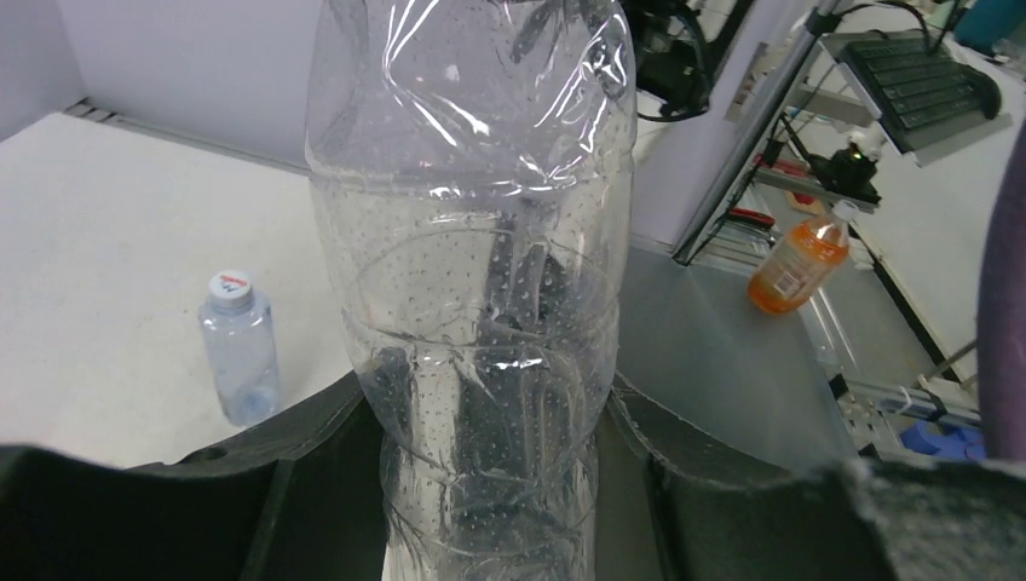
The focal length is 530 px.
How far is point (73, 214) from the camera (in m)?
0.660
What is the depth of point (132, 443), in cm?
48.8
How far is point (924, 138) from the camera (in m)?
0.603
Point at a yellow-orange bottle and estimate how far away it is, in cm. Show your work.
Position in the image: (806, 254)
Edge pixels: (785, 236), (827, 275)
Span in the image = √((827 - 785)² + (275 - 236)²) = 57 px
True span ≈ 8.6 cm
Distance from the camera = focal length · true span / span in the image = 530 · 8.6 / 57 = 80.0 cm
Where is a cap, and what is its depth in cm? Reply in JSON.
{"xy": [229, 285], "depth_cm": 41.6}
